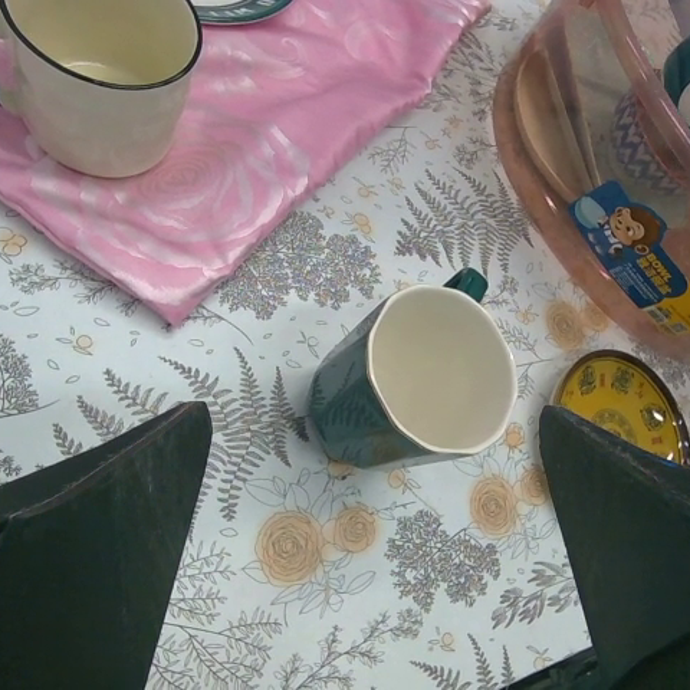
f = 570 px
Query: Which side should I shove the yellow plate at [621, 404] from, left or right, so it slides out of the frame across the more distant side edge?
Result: right
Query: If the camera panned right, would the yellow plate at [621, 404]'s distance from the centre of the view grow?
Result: no
